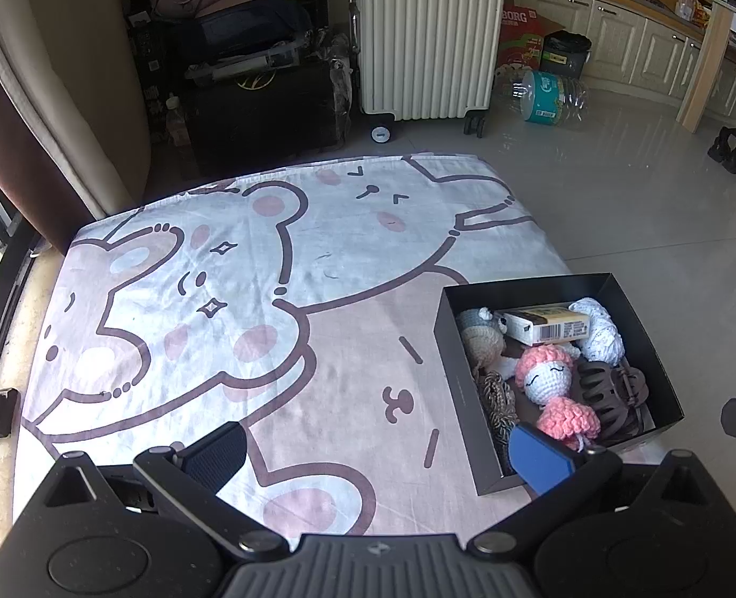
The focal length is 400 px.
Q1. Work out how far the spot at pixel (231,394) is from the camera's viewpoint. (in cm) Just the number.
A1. 36.3

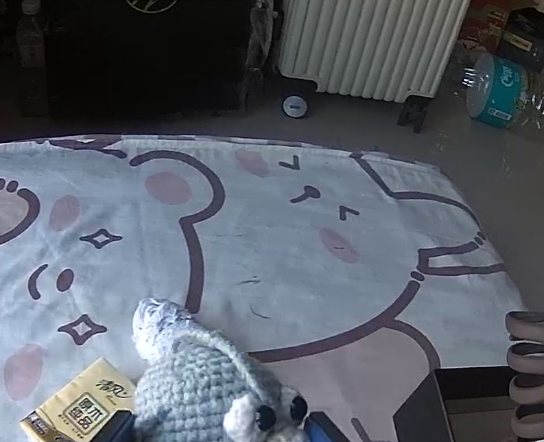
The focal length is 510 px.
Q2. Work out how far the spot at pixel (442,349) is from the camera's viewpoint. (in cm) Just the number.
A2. 42.3

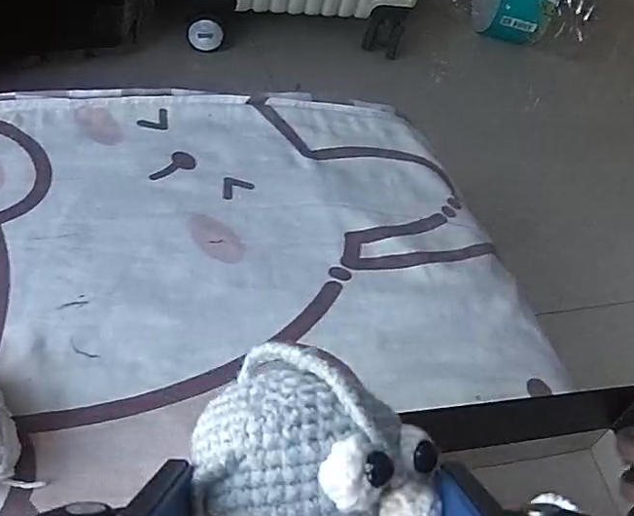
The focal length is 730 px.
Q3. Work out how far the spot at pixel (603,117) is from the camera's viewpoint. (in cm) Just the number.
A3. 111.6

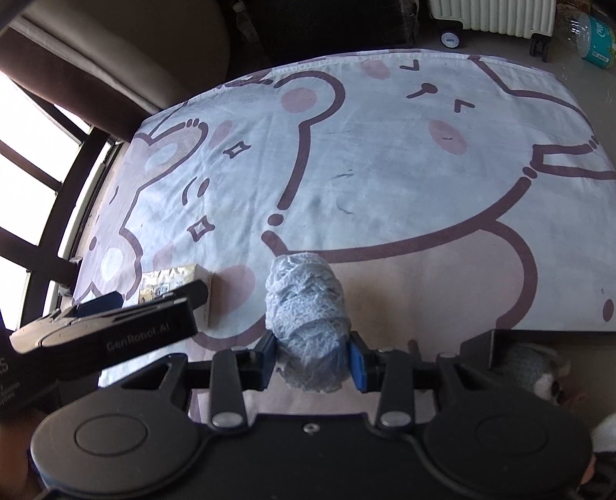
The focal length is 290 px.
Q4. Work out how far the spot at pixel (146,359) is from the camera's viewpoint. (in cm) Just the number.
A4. 23.7

